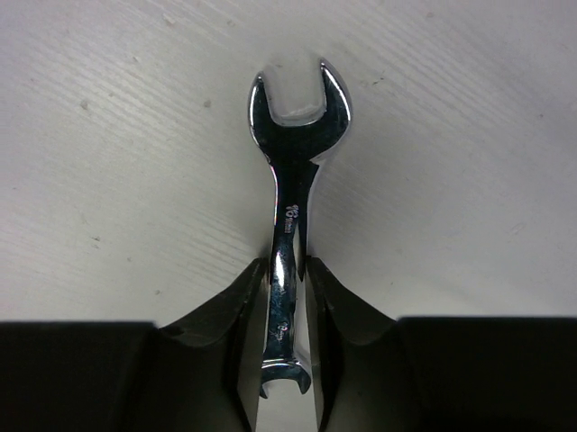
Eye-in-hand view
- Tell me which of pixel 367,273 and pixel 197,188 sits nearer to the lens.
- pixel 197,188
- Of pixel 72,37 and pixel 137,292, which is a longer way from the camera?
- pixel 137,292
- Estimate depth: pixel 176,218. A rough figure will do.
- 0.13 meters
- Estimate the distance that separates pixel 367,273 and pixel 137,292. A rough figure will do.
- 0.10 meters
